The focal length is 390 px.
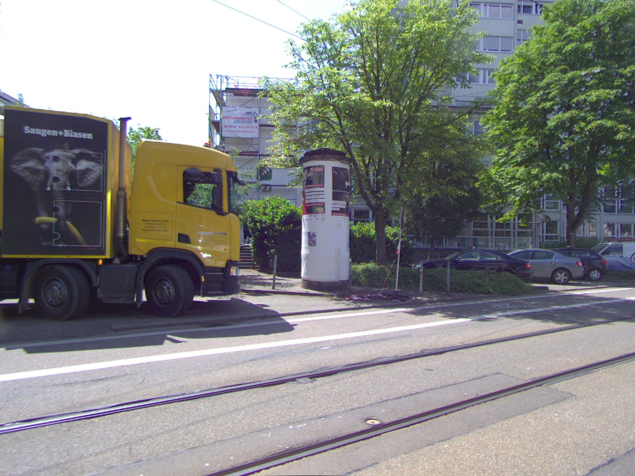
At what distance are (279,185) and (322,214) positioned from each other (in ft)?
53.0

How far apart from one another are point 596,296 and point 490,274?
3010 mm

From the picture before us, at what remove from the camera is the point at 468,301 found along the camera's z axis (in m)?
10.5

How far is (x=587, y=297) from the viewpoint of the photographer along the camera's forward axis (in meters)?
11.3

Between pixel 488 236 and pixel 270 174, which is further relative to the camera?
pixel 488 236

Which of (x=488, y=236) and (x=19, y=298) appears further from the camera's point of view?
(x=488, y=236)

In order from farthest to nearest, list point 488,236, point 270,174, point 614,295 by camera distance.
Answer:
point 488,236, point 270,174, point 614,295

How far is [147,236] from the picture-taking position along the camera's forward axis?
776 cm

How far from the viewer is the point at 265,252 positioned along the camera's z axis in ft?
60.2

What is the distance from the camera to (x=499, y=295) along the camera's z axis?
11885mm

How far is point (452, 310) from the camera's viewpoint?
8848 millimetres

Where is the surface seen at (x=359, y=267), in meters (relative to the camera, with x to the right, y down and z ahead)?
(1.55, 1.05, 14.34)

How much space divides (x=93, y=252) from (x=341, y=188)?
7.15 m

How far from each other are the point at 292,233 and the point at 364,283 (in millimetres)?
4825

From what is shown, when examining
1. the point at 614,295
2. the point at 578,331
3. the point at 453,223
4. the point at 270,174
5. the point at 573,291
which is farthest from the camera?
the point at 270,174

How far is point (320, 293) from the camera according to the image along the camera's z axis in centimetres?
1123

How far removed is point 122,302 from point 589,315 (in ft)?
34.1

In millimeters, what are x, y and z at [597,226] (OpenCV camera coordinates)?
(28833, -1120, 40820)

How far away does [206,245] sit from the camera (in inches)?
321

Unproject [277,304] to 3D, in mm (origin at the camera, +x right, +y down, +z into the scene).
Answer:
(-944, 1522, 9237)

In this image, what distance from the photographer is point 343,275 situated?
12.3 m

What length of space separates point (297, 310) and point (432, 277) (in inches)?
248

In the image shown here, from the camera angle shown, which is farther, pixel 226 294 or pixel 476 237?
pixel 476 237
